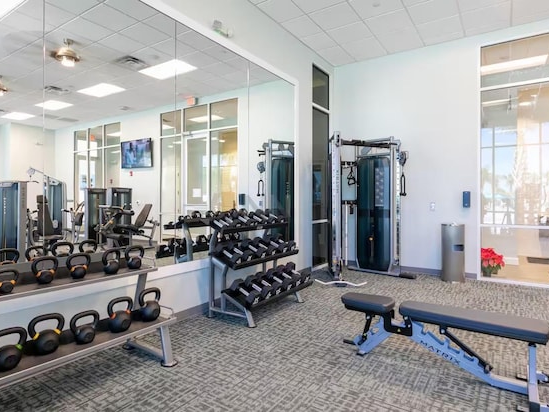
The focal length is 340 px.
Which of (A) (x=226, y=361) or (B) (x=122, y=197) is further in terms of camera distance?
(B) (x=122, y=197)

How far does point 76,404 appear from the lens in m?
2.12

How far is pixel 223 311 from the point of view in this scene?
3.67m

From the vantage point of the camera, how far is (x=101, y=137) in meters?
3.53

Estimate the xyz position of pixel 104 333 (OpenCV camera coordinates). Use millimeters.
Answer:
(-1214, 909, 2407)

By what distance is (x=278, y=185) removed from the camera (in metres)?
5.34

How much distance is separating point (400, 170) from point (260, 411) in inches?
189

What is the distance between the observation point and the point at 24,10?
2578 mm

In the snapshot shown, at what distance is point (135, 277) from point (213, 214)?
1.18m

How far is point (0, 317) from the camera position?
2294 millimetres

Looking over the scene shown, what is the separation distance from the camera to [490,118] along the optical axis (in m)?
5.47

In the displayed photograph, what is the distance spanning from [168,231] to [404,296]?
10.3 feet

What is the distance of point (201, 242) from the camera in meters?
3.96

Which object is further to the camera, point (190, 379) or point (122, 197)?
point (122, 197)

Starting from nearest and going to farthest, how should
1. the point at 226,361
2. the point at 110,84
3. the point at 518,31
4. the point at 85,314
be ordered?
the point at 85,314
the point at 226,361
the point at 110,84
the point at 518,31

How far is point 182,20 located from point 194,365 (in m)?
3.24

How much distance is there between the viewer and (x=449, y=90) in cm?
564

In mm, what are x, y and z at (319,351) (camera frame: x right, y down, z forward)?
(379, 1233, 2902)

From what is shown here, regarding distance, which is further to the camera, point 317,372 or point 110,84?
point 110,84

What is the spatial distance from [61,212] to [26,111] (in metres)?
0.87

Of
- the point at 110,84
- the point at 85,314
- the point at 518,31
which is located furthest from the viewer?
the point at 518,31

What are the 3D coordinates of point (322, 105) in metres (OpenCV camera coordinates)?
(0.88, -1.84, 6.28)

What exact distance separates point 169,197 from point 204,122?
4.30 feet
